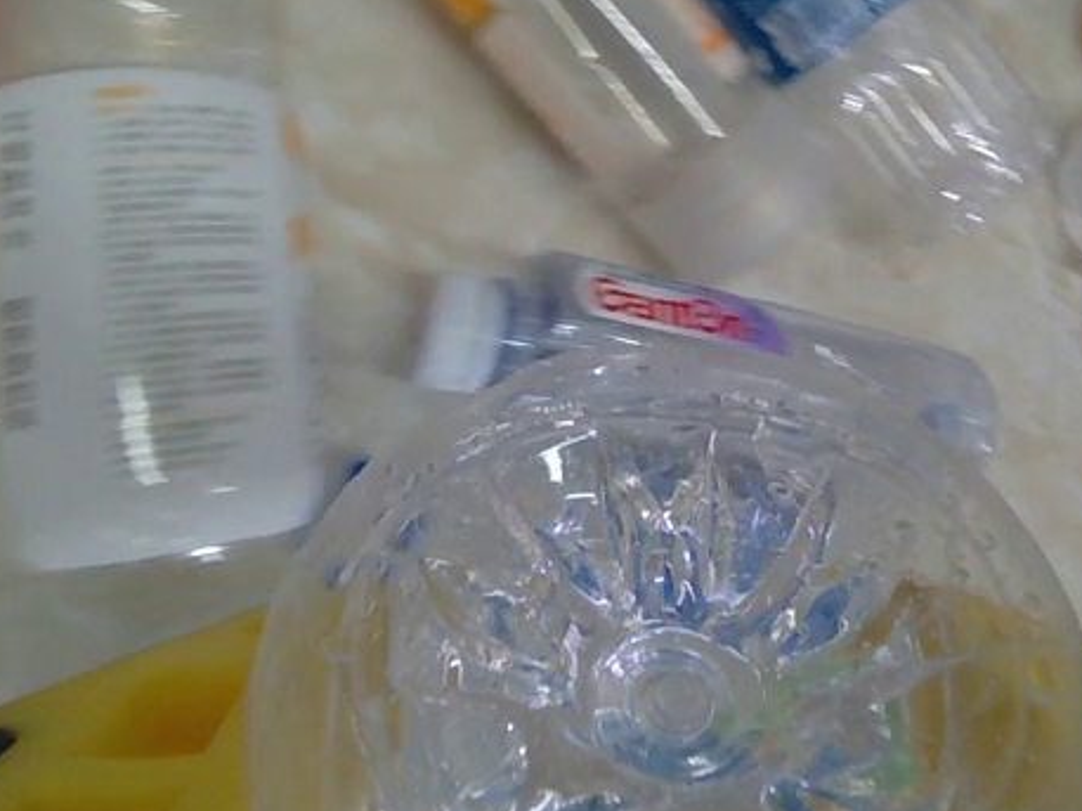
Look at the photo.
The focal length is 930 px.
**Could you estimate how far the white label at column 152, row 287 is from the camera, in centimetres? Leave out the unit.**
18.6

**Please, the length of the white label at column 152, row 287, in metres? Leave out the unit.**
0.099

